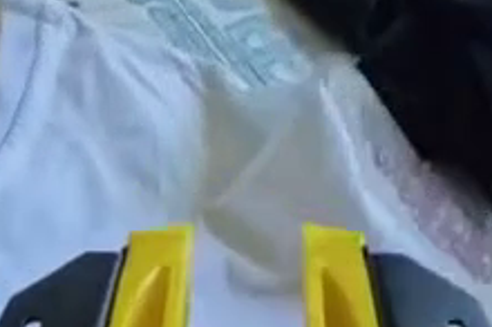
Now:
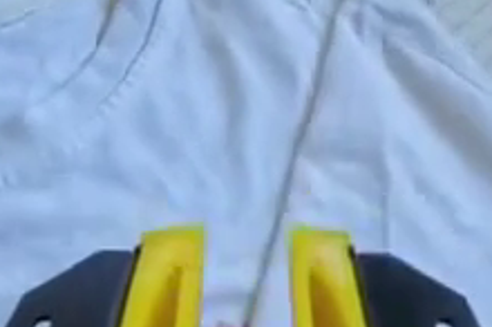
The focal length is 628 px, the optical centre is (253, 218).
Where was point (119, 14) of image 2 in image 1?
out of view
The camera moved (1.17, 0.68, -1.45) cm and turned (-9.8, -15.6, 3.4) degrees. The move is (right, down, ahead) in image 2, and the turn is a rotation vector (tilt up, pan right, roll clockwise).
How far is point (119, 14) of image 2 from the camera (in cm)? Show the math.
Same point in image 1: out of view, so can't triangulate
Depth by eye ≈ 25.5 cm
